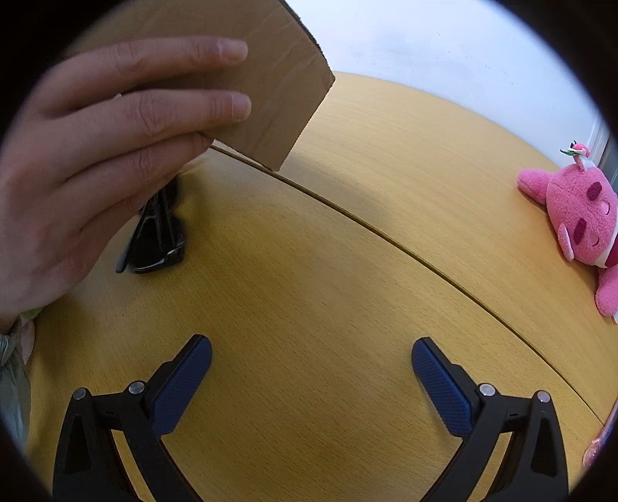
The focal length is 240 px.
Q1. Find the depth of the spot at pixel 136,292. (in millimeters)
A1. 131 millimeters.

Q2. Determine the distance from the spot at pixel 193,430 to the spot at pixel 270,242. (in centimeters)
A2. 12.3 centimeters.

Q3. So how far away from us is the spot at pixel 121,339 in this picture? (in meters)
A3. 0.110 meters.

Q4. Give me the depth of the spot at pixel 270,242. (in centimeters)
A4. 15.6 centimeters.

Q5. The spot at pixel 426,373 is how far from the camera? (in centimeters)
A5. 8.9 centimeters.

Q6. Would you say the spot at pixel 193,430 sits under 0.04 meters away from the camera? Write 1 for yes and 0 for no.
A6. 0

